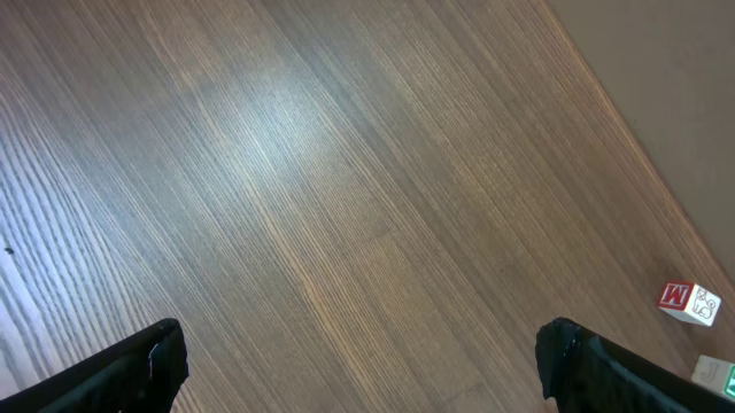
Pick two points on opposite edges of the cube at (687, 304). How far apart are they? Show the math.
Physical span ≈ 3.5 cm
Edges: (681, 319), (697, 286)
Apparent span = √((697 - 681)² + (319 - 286)²) = 37 px
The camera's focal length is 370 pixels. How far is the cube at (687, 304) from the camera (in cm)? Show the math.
Distance from the camera = focal length · physical span / apparent span = 370 · 3.5 / 37 = 35.0 cm
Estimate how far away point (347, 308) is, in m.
0.34
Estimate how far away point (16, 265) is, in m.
0.31
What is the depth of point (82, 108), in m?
0.34
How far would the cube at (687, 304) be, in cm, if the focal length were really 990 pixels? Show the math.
Distance from the camera = focal length · physical span / apparent span = 990 · 3.5 / 37 = 93.6 cm
